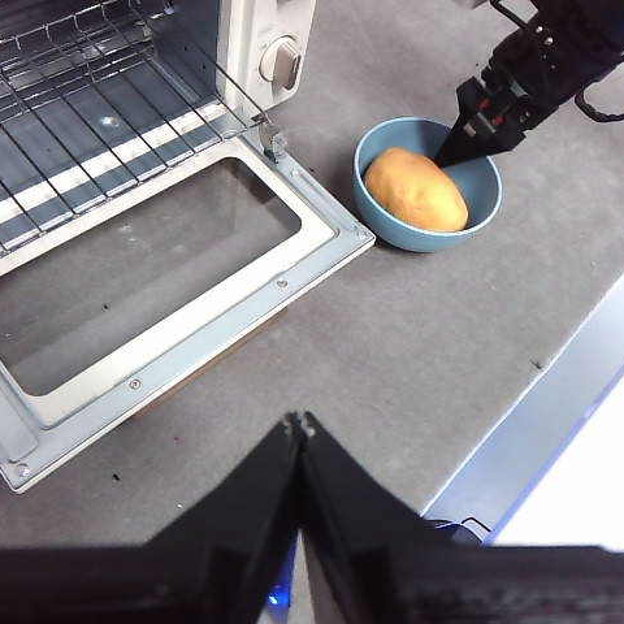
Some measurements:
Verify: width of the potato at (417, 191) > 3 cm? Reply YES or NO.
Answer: YES
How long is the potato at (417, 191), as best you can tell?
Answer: 8.9 cm
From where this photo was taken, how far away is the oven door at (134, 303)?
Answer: 43.7 cm
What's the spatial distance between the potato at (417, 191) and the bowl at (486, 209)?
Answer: 5.8 cm
